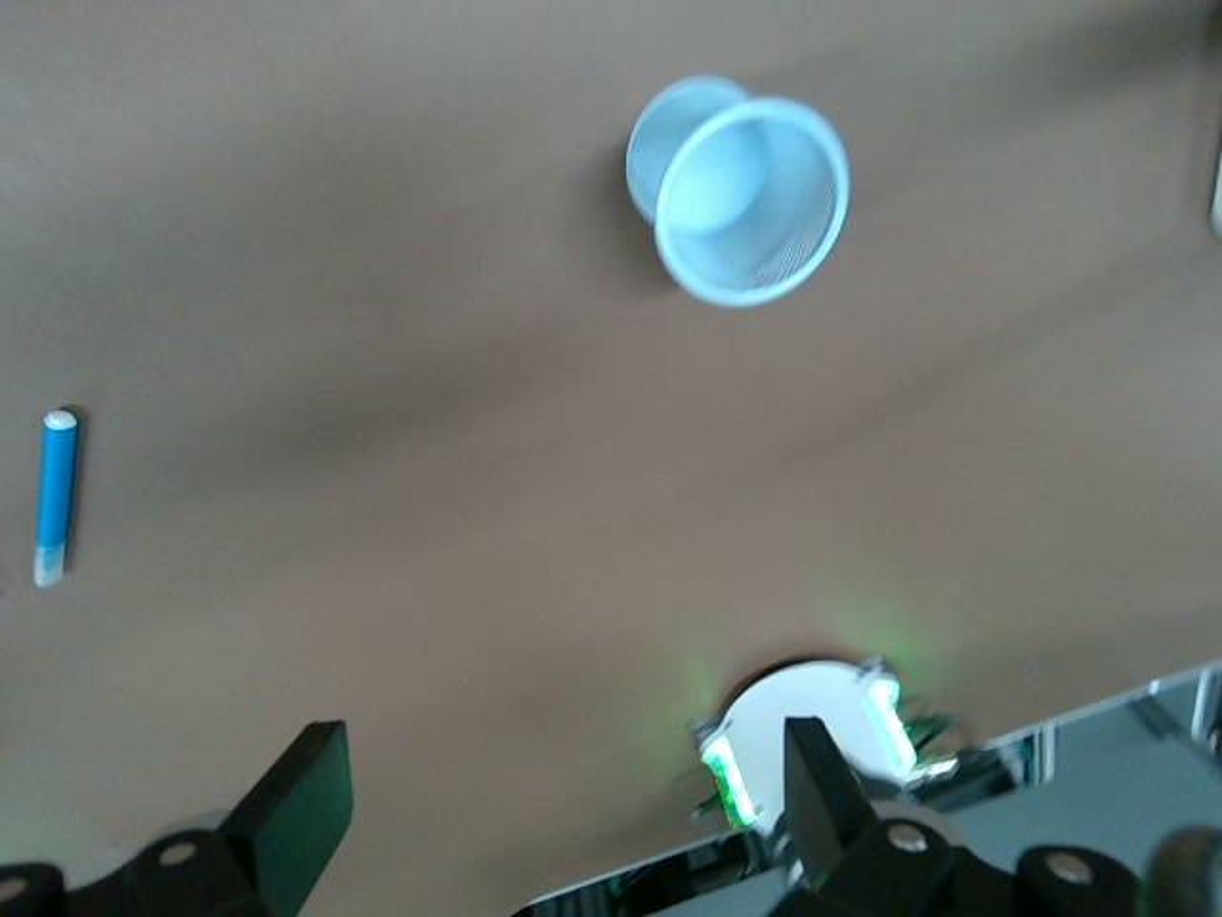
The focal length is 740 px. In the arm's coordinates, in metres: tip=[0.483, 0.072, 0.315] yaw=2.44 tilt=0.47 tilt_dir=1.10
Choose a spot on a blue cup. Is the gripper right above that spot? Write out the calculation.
Blue cup: at (736, 172)
Going straight down, the gripper lands at: (526, 270)
Offset right in the image ~ 0.119 m
Offset up in the image ~ 0.051 m
Image right, in the arm's axes = (cos(yaw), sin(yaw)) = (cos(2.44), sin(2.44)) = (-0.764, 0.645)
Image up, in the arm's axes = (-sin(yaw), cos(yaw)) = (-0.645, -0.764)
Move = offset right * image right + offset up * image up = 0.119 * (-0.764, 0.645) + 0.051 * (-0.645, -0.764) = (-0.124, 0.038) m
New position = tip + move = (0.483, 0.072) + (-0.124, 0.038) = (0.359, 0.110) m
Length of the move = sqrt((-0.124)**2 + 0.038**2) = 0.130 m
Lined up (within 0.02 m)? 0.130 >= 0.02, so no
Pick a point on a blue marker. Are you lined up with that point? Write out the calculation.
Blue marker: at (58, 425)
Going straight down, the gripper lands at: (526, 270)
Offset right in the image ~ -0.276 m
Offset up in the image ~ -0.071 m
Image right, in the arm's axes = (cos(yaw), sin(yaw)) = (cos(2.44), sin(2.44)) = (-0.764, 0.645)
Image up, in the arm's axes = (-sin(yaw), cos(yaw)) = (-0.645, -0.764)
Move = offset right * image right + offset up * image up = -0.276 * (-0.764, 0.645) + (-0.071) * (-0.645, -0.764) = (0.257, -0.124) m
New position = tip + move = (0.483, 0.072) + (0.257, -0.124) = (0.740, -0.052) m
Length of the move = sqrt(0.257**2 + (-0.124)**2) = 0.285 m
Lined up (within 0.02 m)? 0.285 >= 0.02, so no
